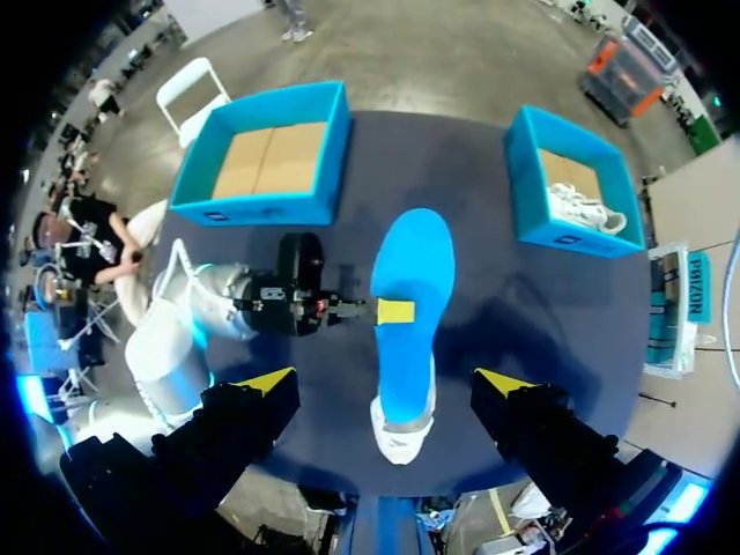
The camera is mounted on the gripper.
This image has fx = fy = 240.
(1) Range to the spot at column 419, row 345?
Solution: Around 10.1 in.
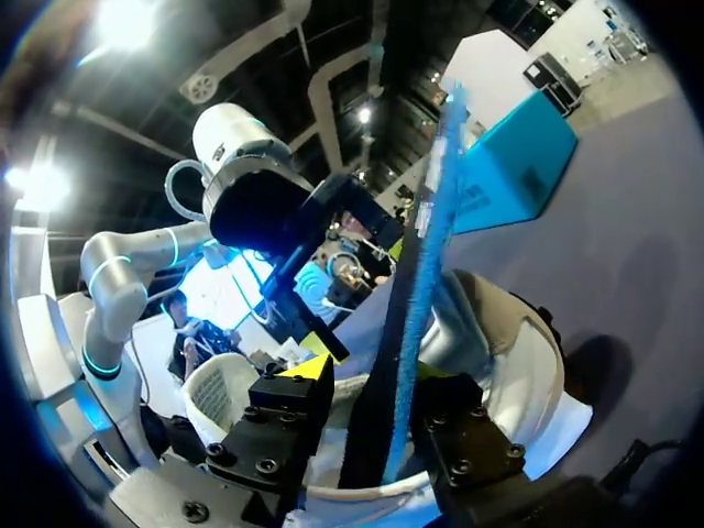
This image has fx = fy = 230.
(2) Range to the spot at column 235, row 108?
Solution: Around 9.0 in.
